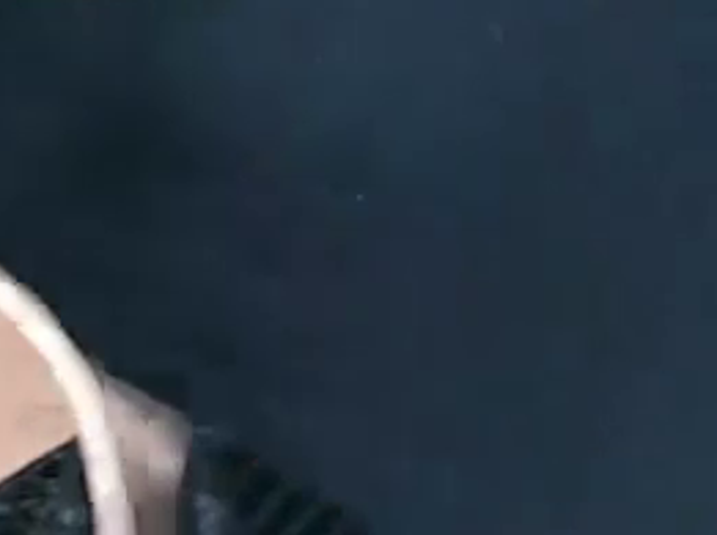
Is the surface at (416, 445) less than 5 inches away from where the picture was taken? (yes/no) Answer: no
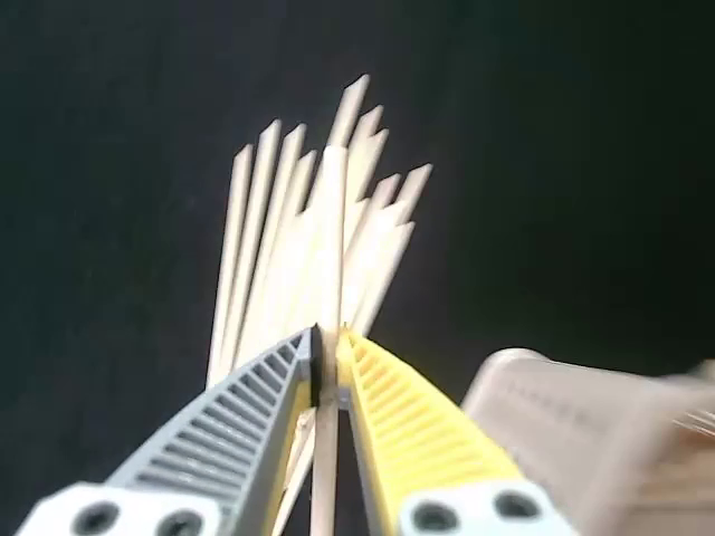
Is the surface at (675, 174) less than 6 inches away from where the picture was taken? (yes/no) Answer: no
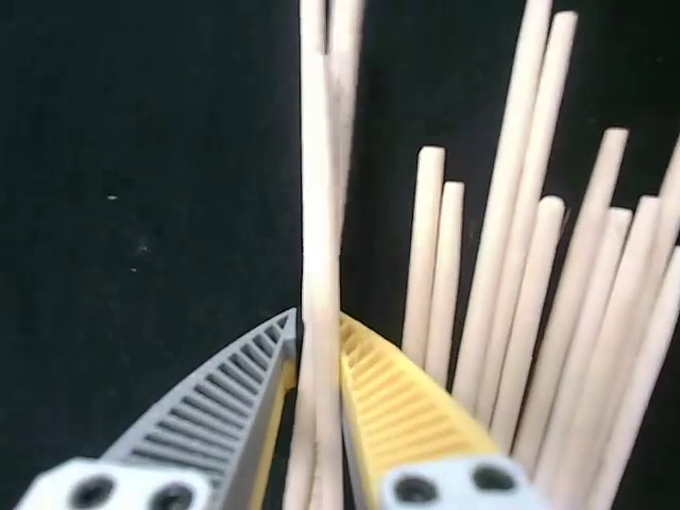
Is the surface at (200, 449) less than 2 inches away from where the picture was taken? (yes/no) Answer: no
